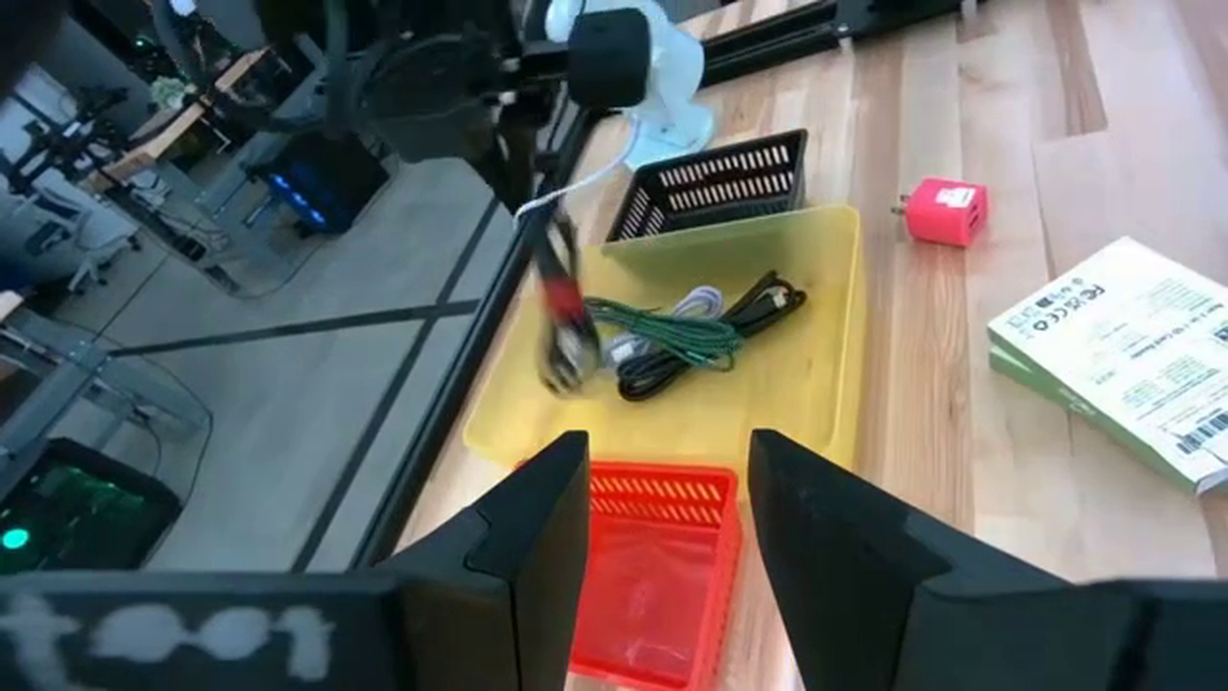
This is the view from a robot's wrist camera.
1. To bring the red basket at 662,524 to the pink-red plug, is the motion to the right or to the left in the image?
right
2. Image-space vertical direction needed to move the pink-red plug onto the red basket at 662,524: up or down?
down
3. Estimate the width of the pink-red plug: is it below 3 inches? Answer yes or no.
Yes
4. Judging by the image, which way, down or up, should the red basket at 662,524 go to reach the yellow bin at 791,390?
up
